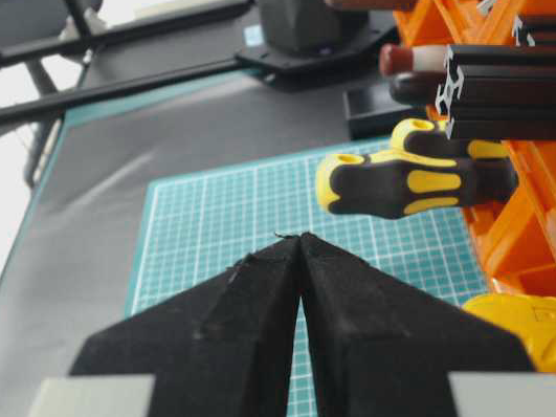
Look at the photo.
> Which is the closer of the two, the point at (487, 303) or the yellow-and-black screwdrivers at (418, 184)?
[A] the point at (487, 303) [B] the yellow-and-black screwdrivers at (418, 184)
A
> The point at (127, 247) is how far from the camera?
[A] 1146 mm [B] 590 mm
B
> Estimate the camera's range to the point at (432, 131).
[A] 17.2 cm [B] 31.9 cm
B
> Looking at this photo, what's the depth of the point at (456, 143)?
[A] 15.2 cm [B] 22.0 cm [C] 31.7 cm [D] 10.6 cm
C
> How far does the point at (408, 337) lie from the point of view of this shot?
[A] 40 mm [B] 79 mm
B
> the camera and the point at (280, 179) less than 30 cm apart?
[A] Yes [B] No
B
